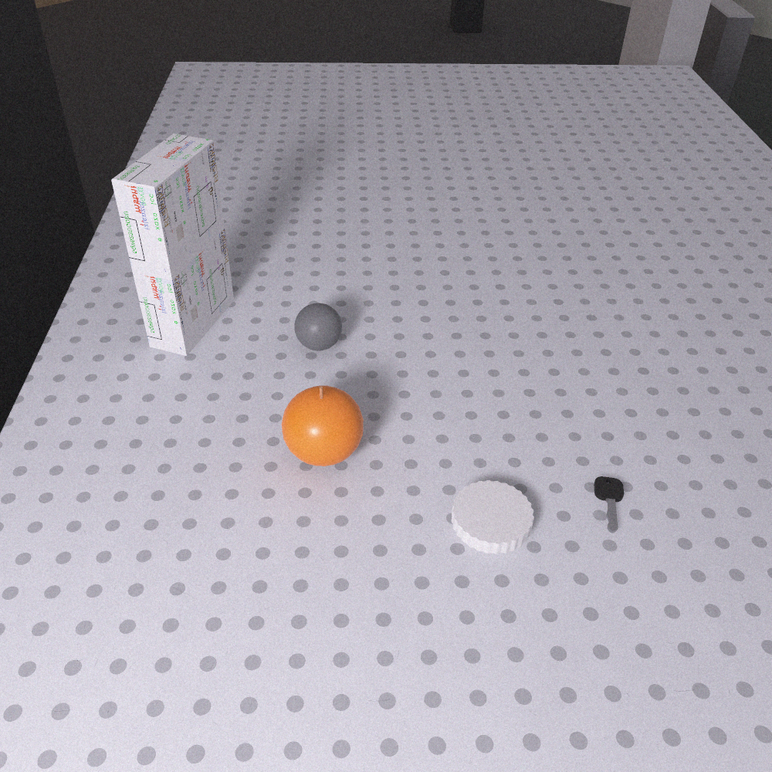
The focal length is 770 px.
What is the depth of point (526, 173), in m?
0.979
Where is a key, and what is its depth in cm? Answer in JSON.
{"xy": [610, 496], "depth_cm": 57.0}
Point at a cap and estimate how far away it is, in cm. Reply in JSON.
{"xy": [492, 516], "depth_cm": 54.3}
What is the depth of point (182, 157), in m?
0.619
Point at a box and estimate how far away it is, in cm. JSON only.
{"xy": [176, 241], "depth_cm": 62.7}
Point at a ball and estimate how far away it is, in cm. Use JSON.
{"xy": [318, 326], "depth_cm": 66.9}
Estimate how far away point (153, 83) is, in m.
2.816
